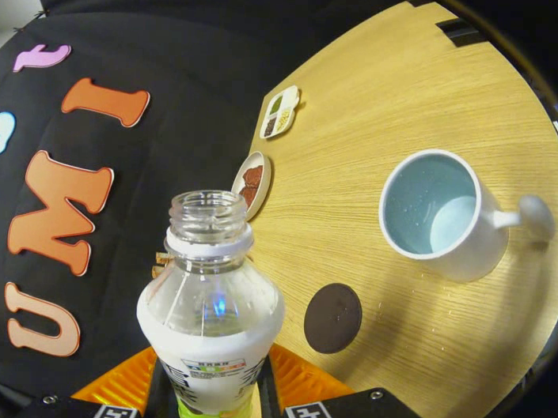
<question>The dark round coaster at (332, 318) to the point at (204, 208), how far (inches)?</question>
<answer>They're about 12.0 inches apart.</answer>
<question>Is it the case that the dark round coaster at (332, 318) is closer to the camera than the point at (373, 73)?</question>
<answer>yes</answer>
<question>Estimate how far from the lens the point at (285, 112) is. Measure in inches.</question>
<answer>Maybe 27.3 inches.</answer>
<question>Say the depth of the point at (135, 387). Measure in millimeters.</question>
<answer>Estimated at 71 millimeters.</answer>
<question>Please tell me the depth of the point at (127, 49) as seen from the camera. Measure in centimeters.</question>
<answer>Close to 70.7 centimeters.</answer>
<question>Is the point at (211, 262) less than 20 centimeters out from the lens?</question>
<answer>yes</answer>
